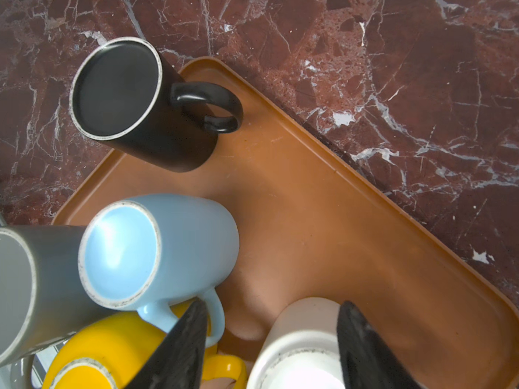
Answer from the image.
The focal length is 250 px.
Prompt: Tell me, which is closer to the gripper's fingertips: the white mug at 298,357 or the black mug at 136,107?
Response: white mug

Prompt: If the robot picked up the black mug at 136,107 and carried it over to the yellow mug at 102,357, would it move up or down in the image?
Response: down

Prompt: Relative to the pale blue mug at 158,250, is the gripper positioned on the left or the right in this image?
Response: right

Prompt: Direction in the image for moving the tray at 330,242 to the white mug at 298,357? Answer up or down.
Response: down

